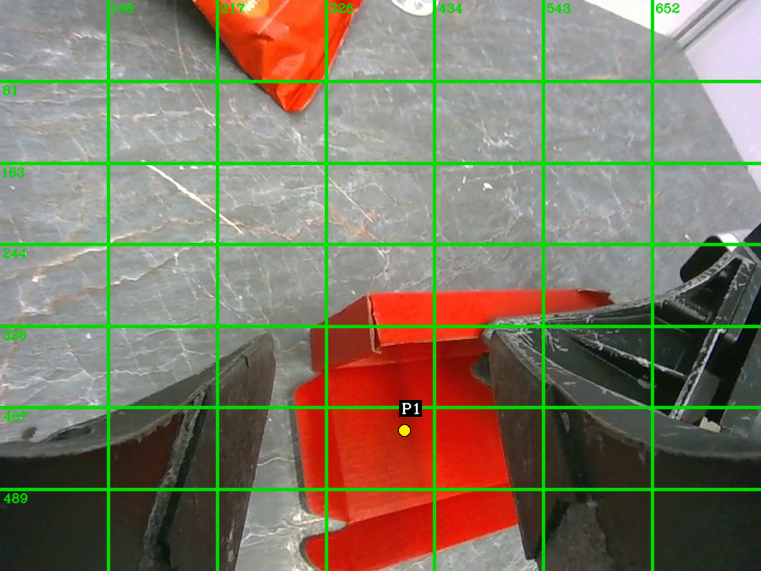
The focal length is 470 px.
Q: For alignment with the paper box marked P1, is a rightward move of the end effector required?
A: yep
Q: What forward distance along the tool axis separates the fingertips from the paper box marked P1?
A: 28 mm
